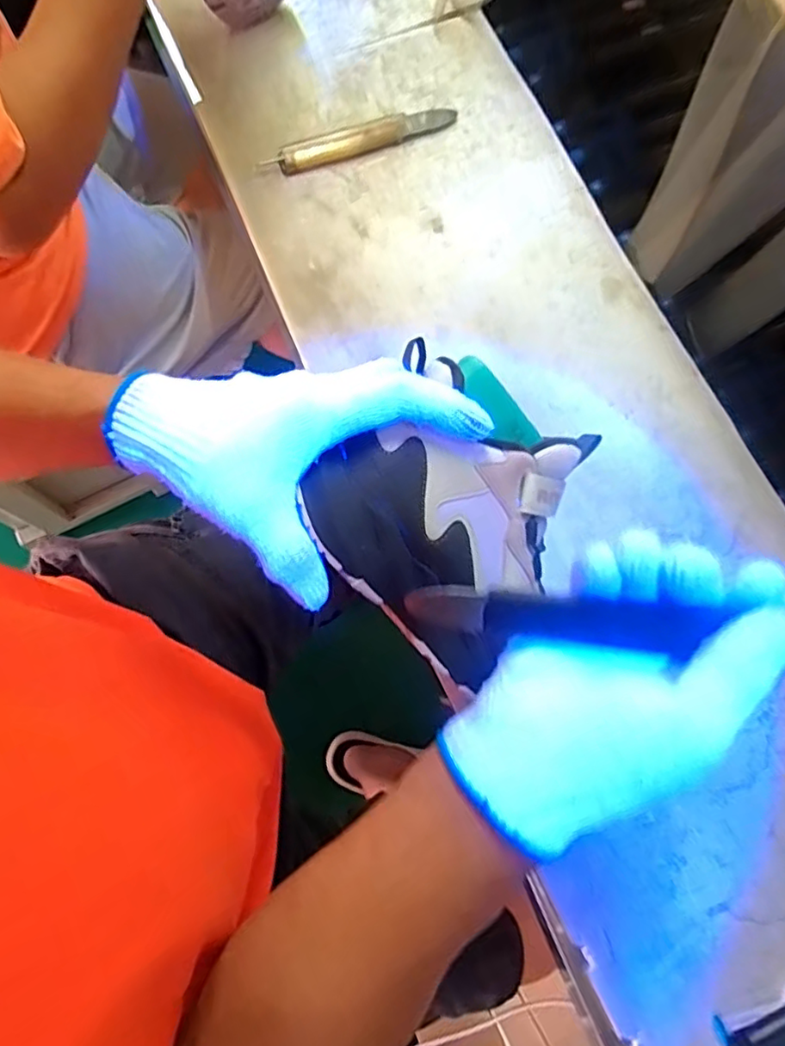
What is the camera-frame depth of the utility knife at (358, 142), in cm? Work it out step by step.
Edge pixels: (260, 169), (457, 111)
Real size parallel to the image plane ≈ 18.7 cm
Size in the image = √((457 - 260)² + (169 - 111)²) = 205 px
Focal length ≈ 610 px
Distance from the camera = focal length · real size / size in the image = 610 · 18.7 / 205 = 55.6 cm
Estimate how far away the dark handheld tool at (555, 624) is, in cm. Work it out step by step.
Edge pixels: (405, 606), (722, 629)
Real size parallel to the image plane ≈ 15.2 cm
Size in the image = √((722 - 405)² + (629 - 606)²) = 318 px
Distance from the camera = focal length · real size / size in the image = 610 · 15.2 / 318 = 29.2 cm
